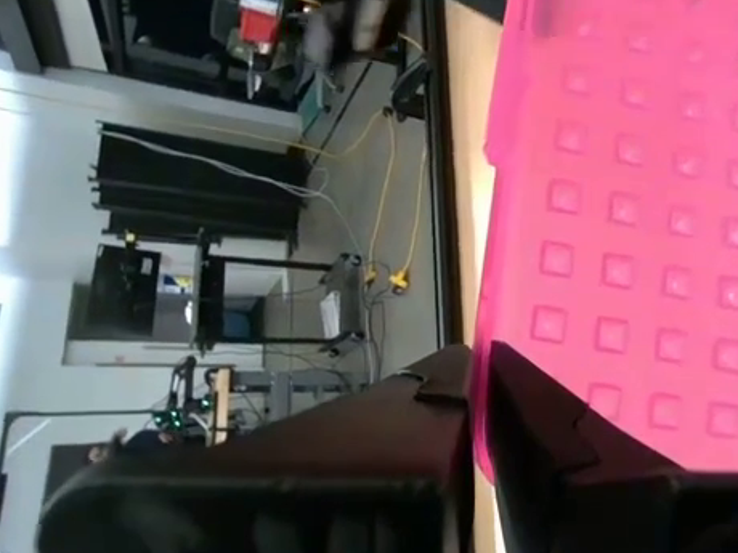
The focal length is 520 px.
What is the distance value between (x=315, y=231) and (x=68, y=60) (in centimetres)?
226.2

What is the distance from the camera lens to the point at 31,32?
3.963m

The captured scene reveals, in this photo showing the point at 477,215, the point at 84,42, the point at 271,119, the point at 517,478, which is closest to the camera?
the point at 517,478

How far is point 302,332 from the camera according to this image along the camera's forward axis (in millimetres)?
4230

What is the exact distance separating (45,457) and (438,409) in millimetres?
4610

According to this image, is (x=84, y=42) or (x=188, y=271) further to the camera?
(x=84, y=42)

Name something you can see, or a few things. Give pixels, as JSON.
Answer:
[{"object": "pink lid", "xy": [714, 210]}]

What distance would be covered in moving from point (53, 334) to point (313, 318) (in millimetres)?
1863

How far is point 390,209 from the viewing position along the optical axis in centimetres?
320.0

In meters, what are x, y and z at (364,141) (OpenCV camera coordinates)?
(-0.019, -0.973, 3.785)

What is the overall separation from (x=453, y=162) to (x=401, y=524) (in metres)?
0.487

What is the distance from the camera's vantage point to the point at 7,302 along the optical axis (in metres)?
3.980

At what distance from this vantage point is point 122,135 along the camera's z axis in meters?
4.415

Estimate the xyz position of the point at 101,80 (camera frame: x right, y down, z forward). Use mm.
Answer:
(-2100, -1553, 4361)

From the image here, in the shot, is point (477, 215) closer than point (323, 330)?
Yes

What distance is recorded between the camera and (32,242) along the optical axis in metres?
4.058

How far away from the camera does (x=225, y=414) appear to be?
2.539m

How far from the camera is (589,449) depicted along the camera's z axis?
0.200 feet
